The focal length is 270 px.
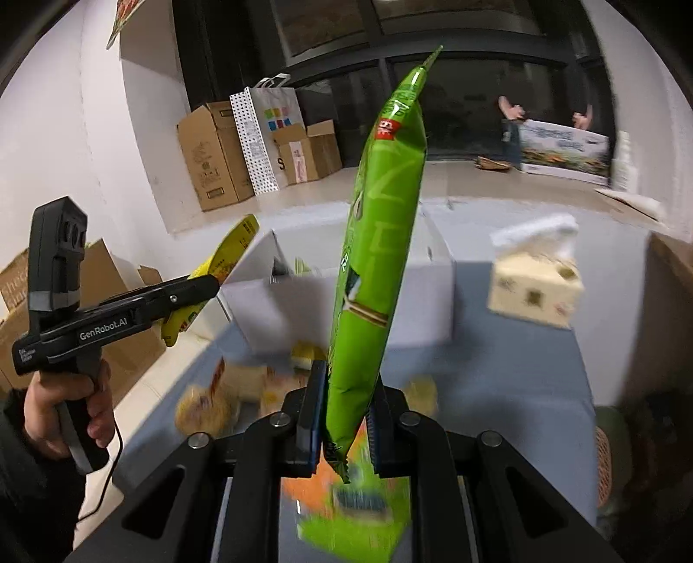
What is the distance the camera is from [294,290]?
30.0 cm

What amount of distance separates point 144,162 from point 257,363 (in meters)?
0.851

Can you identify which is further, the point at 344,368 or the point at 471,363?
the point at 471,363

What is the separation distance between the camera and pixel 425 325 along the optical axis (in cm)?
30.9

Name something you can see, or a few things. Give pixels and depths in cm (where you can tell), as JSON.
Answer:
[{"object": "paper bag", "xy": [268, 134], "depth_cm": 74.8}, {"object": "blue-grey table", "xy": [497, 367], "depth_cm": 26.7}, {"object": "tissue box", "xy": [535, 289], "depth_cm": 27.8}, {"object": "tall green seaweed snack bag", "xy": [381, 242], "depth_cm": 5.7}, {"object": "white open box", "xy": [289, 318], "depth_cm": 32.7}, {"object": "yellow pouch", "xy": [230, 247]}]

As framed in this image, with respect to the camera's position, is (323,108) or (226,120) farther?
(323,108)

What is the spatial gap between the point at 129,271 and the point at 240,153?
3.021 ft

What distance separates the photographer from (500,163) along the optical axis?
56.1 centimetres

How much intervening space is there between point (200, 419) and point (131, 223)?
3.589ft

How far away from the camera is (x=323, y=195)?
0.601m

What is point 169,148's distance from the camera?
0.720 meters

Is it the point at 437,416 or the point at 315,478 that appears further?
the point at 437,416

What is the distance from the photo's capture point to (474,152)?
76.1 centimetres

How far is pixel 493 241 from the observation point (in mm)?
298

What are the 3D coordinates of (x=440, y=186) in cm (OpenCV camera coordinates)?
(20.5, -23.5, 49.2)

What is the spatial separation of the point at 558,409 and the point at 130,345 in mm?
1087

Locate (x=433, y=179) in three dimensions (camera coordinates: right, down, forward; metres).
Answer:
(0.216, -0.282, 0.552)

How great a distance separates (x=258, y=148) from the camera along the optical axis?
757mm
